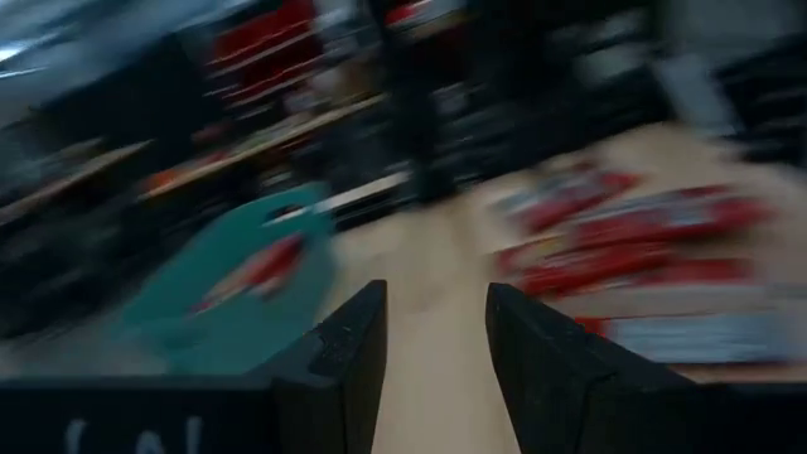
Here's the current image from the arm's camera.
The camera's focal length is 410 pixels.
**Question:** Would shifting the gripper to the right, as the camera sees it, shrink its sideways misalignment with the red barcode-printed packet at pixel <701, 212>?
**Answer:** yes

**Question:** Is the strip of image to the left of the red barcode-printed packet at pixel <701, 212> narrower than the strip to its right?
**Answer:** no

